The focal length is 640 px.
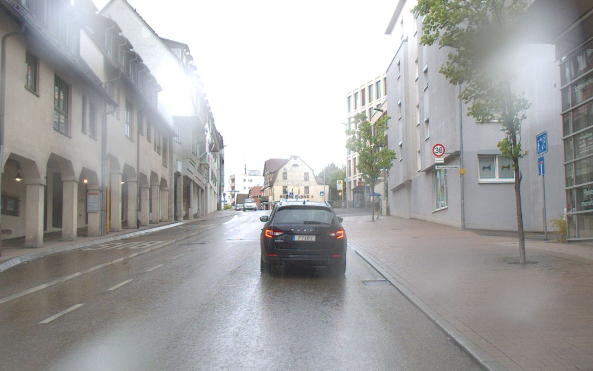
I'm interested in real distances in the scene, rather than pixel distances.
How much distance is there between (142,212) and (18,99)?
66.3ft

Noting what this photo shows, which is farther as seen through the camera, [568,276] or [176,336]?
[568,276]

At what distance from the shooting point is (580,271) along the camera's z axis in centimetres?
1171

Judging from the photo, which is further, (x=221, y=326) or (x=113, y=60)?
(x=113, y=60)

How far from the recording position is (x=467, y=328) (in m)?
7.41

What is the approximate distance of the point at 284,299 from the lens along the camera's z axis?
994 cm

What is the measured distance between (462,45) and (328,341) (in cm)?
684

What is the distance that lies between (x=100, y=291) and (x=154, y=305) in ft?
7.52

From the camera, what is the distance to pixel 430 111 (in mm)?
35050

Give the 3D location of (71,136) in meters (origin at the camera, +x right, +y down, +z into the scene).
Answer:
(-8.69, -1.80, 25.00)

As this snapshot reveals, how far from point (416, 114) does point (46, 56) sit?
78.8 ft

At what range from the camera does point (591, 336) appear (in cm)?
681

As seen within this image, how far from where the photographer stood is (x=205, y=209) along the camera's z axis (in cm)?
6169

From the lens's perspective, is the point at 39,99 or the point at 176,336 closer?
the point at 176,336

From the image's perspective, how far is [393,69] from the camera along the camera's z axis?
153 ft

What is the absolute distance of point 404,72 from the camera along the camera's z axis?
42328 mm

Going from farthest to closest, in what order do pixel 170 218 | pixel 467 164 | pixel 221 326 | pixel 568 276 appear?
pixel 170 218, pixel 467 164, pixel 568 276, pixel 221 326

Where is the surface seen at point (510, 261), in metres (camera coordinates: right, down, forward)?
(4.77, 1.61, 14.10)

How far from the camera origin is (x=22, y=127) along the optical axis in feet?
65.7

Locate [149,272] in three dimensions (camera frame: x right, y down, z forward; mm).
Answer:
(-3224, 1810, 14123)

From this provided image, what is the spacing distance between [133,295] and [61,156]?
47.1 feet

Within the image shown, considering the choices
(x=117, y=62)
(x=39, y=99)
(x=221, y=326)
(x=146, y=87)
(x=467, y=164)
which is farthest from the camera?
(x=146, y=87)

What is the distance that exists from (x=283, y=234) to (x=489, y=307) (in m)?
4.62
